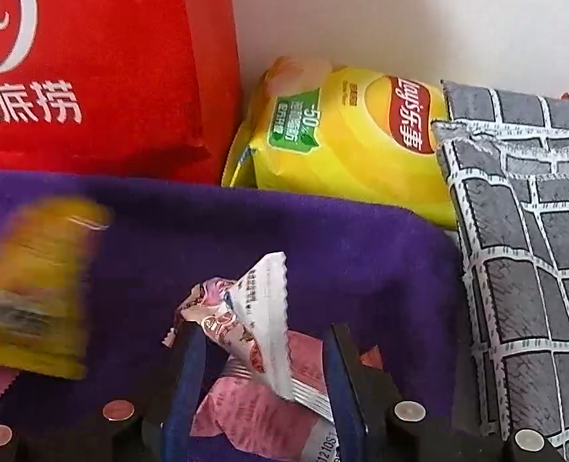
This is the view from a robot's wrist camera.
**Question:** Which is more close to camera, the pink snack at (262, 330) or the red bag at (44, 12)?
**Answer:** pink snack

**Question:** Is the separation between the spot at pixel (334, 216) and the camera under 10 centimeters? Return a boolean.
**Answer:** False

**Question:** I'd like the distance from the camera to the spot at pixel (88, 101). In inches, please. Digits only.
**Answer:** 7.0

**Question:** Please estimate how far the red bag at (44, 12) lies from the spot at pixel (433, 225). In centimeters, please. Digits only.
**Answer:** 21.7

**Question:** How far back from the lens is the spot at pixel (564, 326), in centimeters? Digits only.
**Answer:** 17.0

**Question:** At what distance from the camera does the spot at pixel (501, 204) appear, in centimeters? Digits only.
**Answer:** 17.9

